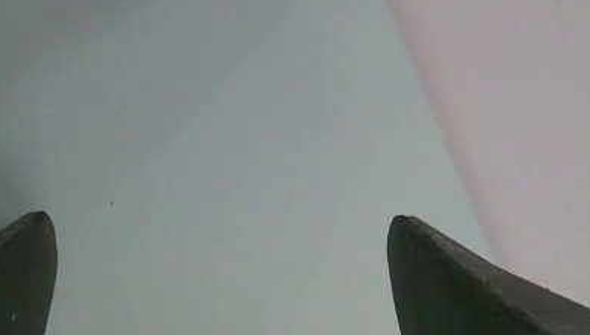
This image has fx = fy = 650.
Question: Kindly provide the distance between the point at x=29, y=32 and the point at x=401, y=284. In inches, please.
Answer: 4.1 inches

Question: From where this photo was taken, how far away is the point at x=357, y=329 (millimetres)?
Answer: 253 millimetres

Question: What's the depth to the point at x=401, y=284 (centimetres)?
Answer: 14.1 centimetres

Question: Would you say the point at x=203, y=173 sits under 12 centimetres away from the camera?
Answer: nope

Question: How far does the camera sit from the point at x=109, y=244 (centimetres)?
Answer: 16.6 centimetres

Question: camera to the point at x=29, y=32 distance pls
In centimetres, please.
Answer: 14.9 centimetres

